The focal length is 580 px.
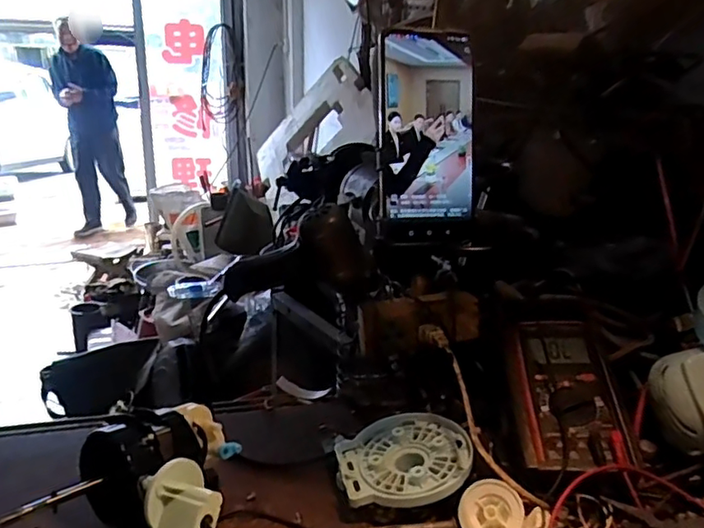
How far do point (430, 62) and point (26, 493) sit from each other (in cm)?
49.8

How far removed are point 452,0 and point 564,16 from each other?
0.621m

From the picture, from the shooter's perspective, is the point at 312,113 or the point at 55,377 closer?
the point at 55,377

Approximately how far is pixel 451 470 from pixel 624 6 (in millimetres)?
989

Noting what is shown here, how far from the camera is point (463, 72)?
446mm

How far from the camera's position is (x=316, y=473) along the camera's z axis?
0.557 metres

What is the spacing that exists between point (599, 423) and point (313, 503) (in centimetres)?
28.0

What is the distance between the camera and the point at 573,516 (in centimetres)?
50.4

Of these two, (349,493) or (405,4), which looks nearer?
(349,493)

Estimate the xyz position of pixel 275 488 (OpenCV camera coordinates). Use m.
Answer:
(-0.071, 0.208, 0.533)

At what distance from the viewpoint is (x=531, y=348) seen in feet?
2.041

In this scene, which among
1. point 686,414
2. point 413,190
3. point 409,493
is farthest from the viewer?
point 686,414

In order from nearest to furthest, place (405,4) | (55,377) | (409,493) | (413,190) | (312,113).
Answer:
1. (413,190)
2. (409,493)
3. (55,377)
4. (405,4)
5. (312,113)

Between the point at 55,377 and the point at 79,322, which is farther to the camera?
the point at 79,322

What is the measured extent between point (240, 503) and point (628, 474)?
0.345 meters

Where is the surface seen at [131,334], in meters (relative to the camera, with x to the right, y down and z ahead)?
(-0.954, 0.304, 2.483)

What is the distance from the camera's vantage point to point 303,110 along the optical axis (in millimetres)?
2571

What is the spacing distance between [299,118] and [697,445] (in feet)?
7.440

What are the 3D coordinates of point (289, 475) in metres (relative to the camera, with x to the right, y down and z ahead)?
(-0.060, 0.203, 0.552)

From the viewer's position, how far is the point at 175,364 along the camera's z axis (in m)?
1.855

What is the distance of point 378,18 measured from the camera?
93.91 inches

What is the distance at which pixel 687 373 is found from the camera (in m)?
0.548

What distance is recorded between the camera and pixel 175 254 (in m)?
2.595
